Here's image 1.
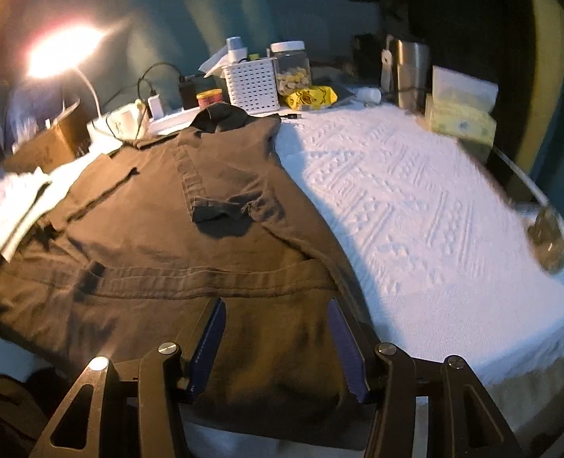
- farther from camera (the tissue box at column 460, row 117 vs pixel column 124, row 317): tissue box at column 460, row 117
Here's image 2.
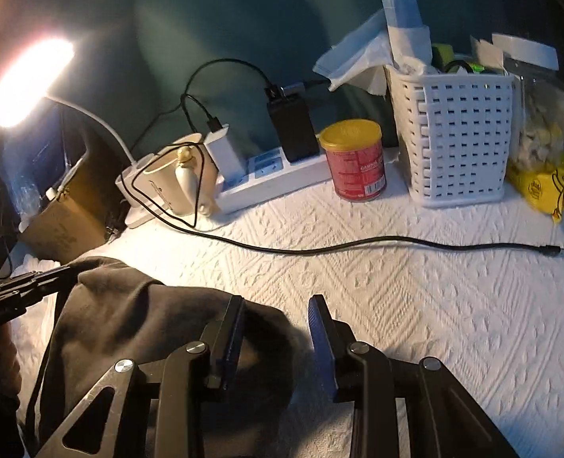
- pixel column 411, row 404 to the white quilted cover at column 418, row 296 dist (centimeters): 9
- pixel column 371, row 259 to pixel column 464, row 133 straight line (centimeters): 12
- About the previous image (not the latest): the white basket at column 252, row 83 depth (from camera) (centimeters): 41
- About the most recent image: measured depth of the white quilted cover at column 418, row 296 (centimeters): 14
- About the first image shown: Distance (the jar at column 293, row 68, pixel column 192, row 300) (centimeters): 44
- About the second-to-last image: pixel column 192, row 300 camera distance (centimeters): 15
